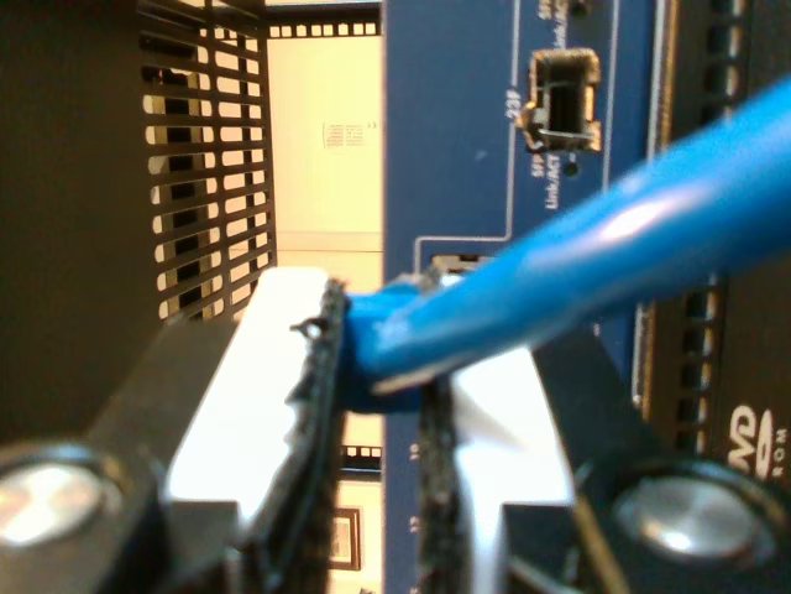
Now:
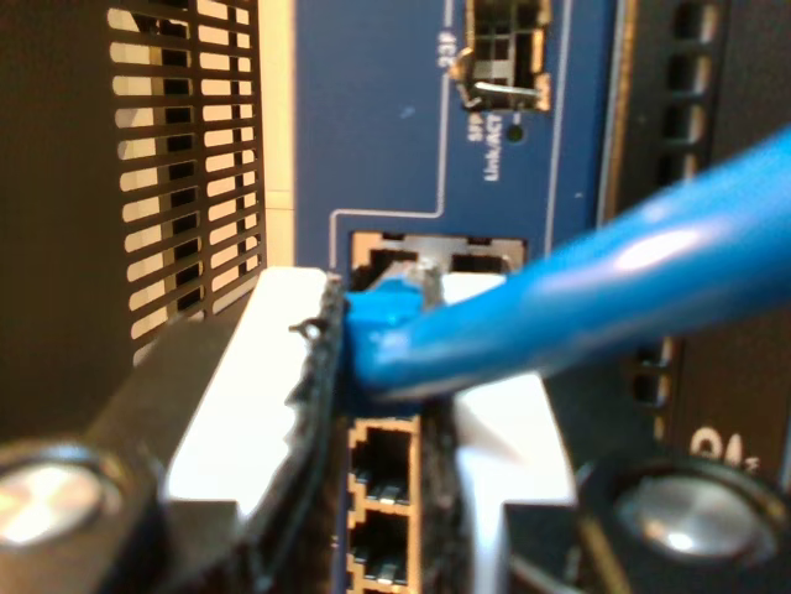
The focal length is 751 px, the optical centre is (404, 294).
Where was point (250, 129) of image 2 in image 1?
[261, 172]
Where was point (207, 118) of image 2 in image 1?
[224, 162]
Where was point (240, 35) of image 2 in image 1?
[250, 84]
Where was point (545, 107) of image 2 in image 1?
[597, 147]
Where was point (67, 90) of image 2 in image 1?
[107, 141]
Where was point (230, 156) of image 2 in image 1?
[242, 199]
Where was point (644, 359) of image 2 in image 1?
[688, 351]
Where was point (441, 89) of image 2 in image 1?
[509, 136]
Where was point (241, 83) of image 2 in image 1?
[252, 129]
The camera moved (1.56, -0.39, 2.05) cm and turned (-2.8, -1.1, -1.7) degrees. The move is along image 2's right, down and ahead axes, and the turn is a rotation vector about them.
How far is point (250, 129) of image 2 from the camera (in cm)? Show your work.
Match in image 1: (261, 172)
Lens distortion: small
Without the rotation = (261, 172) rotated by (2.8, 1.1, 1.7) degrees = (279, 130)
Disparity in x = 279 - 250 = 29 px
Pixels from centre = 279 - 404 = -125 px
Depth = (focal length * move right - pixels from centre * move ahead) / disparity = (751 * 1.56 - (-125) * 2.05) / 29 = (1171.56 - (-256.25)) / 29 = 1427.81 / 29 = 49.2 cm
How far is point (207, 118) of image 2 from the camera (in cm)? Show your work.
Match in image 1: (224, 162)
Lens distortion: small
Without the rotation = (224, 162) rotated by (2.8, 1.1, 1.7) degrees = (242, 119)
Disparity in x = 242 - 207 = 35 px
Pixels from centre = 242 - 404 = -162 px
Depth = (focal length * move right - pixels from centre * move ahead) / disparity = (751 * 1.56 - (-162) * 2.05) / 35 = (1171.56 - (-332.1)) / 35 = 1503.66 / 35 = 43.0 cm
